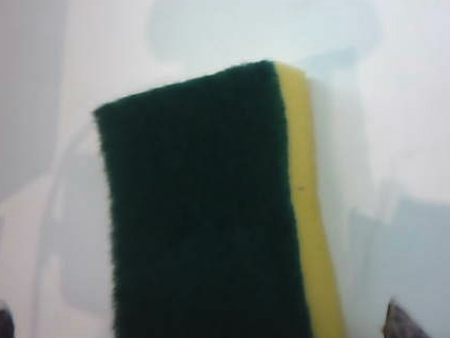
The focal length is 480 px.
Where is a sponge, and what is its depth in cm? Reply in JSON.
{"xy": [223, 293], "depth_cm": 14.3}
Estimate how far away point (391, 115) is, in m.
0.15
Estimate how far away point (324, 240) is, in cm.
15.5
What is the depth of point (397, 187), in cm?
15.0
